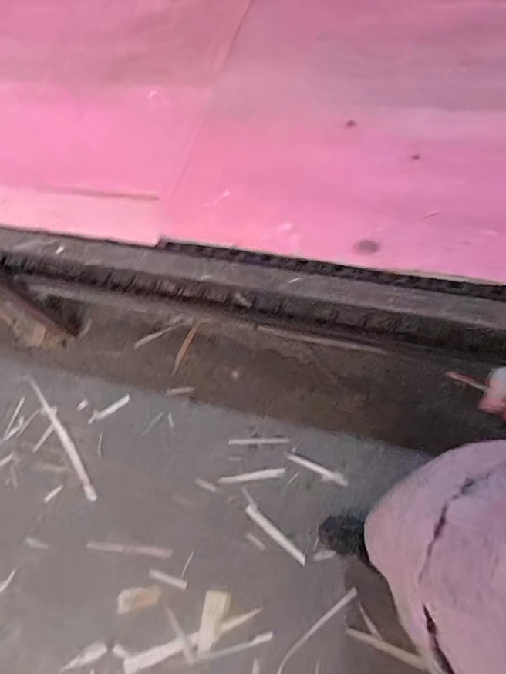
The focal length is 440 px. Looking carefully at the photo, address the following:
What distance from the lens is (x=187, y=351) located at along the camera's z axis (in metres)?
1.703

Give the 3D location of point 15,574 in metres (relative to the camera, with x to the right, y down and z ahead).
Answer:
(-0.795, 0.798, 1.474)

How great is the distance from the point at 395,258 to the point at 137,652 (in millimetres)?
1368

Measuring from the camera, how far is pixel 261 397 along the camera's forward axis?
1.594m

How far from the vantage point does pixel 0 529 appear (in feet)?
5.083

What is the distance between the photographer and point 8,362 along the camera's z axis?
1.921 m

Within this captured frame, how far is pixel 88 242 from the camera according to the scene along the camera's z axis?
106.5 cm

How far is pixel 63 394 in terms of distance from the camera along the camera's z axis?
169.7cm

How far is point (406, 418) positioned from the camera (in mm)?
1464

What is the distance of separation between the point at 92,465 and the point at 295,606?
2.713 ft

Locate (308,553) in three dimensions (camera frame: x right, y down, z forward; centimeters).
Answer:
(17.9, 69.4, 141.0)

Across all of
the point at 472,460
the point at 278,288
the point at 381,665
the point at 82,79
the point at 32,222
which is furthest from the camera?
the point at 82,79

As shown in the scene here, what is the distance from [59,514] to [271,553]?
74.2 cm

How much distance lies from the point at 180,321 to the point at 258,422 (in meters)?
0.510

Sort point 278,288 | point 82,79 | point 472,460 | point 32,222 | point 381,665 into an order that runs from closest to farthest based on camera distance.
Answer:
1. point 472,460
2. point 278,288
3. point 32,222
4. point 381,665
5. point 82,79

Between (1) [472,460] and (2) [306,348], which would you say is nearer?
(1) [472,460]

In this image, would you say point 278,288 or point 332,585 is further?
point 332,585

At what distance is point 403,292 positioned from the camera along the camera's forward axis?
0.913 metres

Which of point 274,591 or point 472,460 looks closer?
point 472,460

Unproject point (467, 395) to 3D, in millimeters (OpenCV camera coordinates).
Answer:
(663, 183, 1362)

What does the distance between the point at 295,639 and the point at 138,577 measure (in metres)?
0.528

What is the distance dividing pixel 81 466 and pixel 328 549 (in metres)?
0.898

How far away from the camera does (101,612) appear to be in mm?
1395
